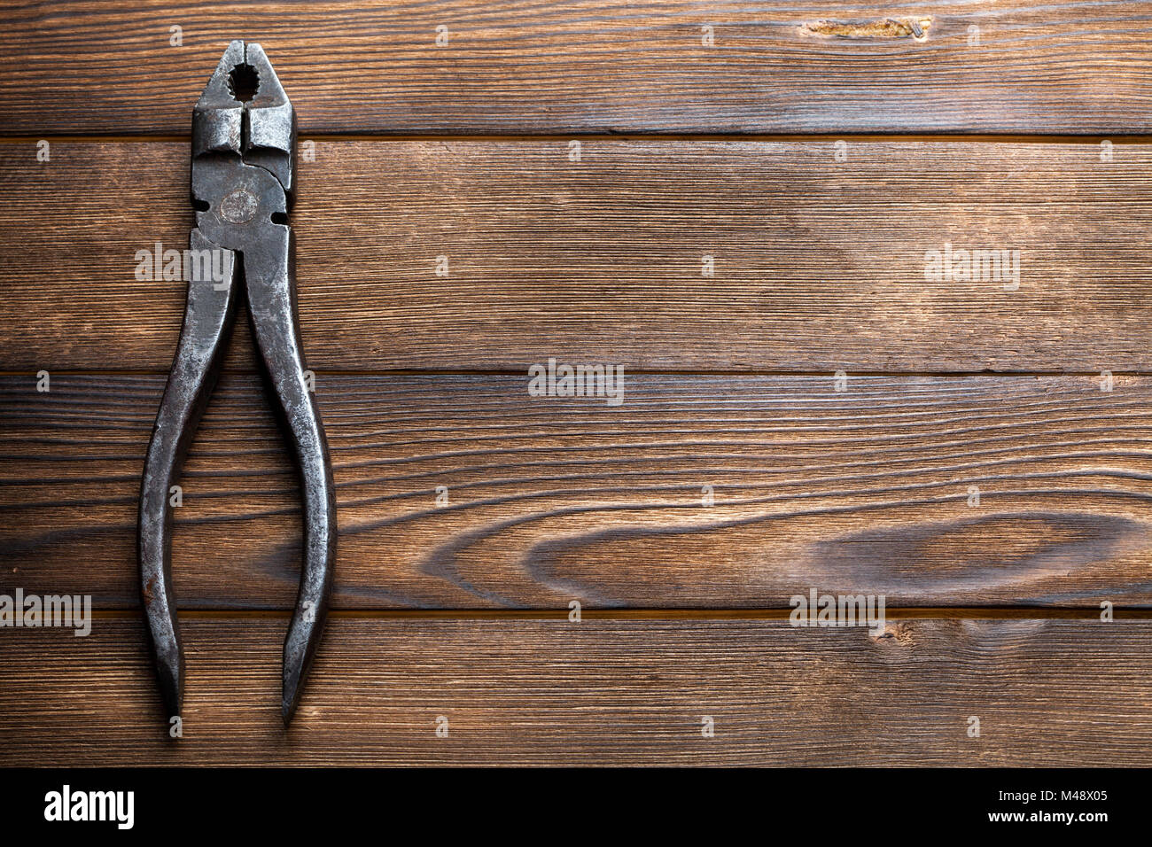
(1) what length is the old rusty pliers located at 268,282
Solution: 20 centimeters.
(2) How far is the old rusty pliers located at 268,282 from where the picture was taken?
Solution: 30 centimeters.
